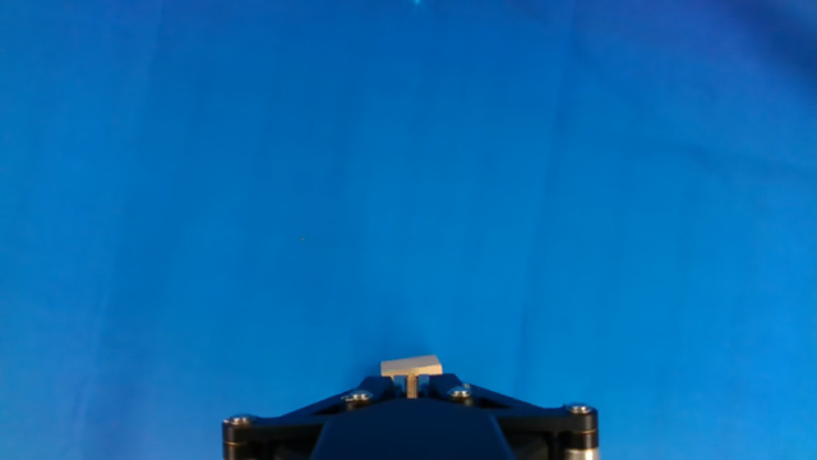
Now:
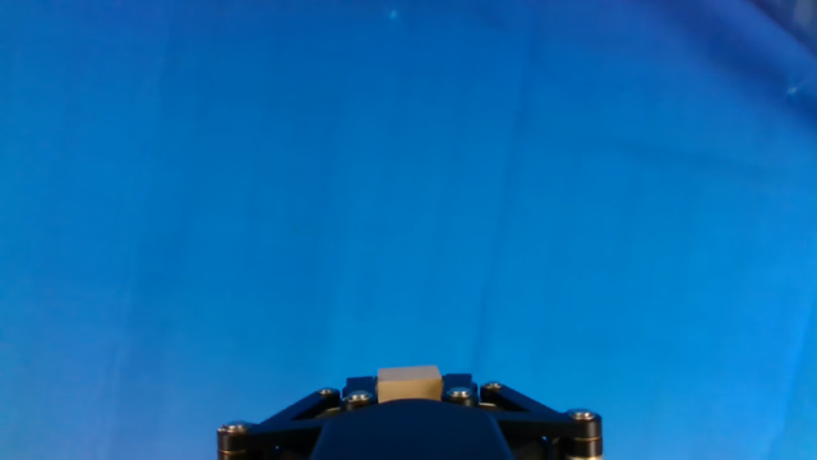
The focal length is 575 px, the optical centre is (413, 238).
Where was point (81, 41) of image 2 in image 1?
[59, 28]
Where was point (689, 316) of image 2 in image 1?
[761, 345]
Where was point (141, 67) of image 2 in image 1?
[126, 57]
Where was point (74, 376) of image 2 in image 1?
[33, 421]
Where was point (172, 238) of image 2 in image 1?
[157, 254]
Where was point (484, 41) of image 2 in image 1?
[518, 31]
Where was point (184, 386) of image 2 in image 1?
[165, 434]
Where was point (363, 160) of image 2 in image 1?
[381, 164]
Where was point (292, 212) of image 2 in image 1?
[299, 224]
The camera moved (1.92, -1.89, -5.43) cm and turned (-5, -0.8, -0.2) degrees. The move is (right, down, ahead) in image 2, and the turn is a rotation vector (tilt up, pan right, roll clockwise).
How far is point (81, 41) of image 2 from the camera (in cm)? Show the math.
Same point in image 1: (59, 28)
Lens distortion: small
With the camera's turn undone = (59, 28) rotated by (5, 0.8, 0.2) degrees = (58, -30)
Disparity in y = -30 - 41 = -71 px
Pixels from centre = -30 - 238 = -268 px
Depth = (focal length × move down - pixels from centre × move ahead) / disparity = (575 × (-1.89) - (-268) × (-5.43)) / (-71) = (-1086.75 - 1455.24) / (-71) = -2541.99 / (-71) = 35.8 cm
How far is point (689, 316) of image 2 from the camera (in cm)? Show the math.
Same point in image 1: (761, 345)
Lens distortion: small
With the camera's turn undone = (761, 345) rotated by (5, 0.8, 0.2) degrees = (767, 296)
Disparity in x = 767 - 689 = 78 px
Pixels from centre = 767 - 413 = 354 px
Depth = (focal length × move right - pixels from centre × move ahead) / disparity = (575 × 1.92 - 354 × (-5.43)) / 78 = (1104 - (-1922.22)) / 78 = 3026.22 / 78 = 38.8 cm
